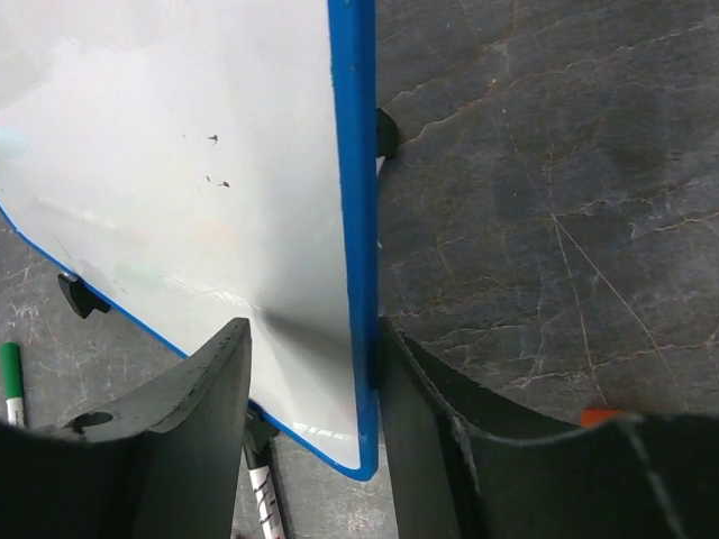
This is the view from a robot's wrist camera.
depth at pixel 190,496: 2.9 inches
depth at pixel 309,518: 9.1 inches
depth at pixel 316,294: 4.9 inches
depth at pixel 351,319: 4.8 inches
